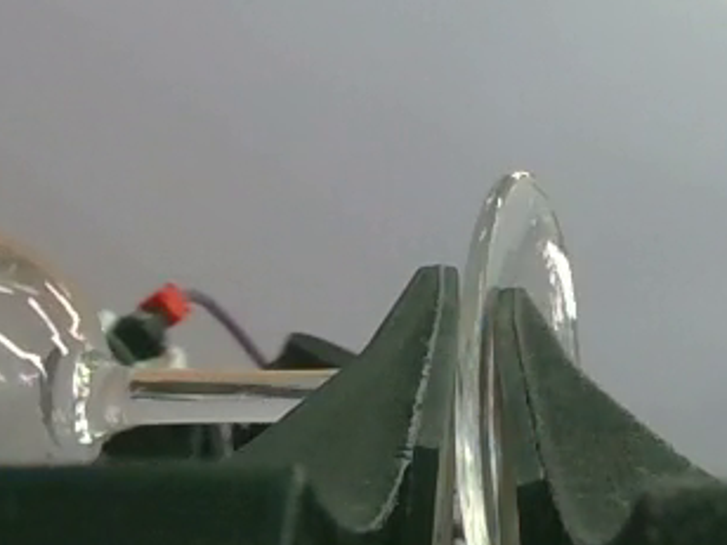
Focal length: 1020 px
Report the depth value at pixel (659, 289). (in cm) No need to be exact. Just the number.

90

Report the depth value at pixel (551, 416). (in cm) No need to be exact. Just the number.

9

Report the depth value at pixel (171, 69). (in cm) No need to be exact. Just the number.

83

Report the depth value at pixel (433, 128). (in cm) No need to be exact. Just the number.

86

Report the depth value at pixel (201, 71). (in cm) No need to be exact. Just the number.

84

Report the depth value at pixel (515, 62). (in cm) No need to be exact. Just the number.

85

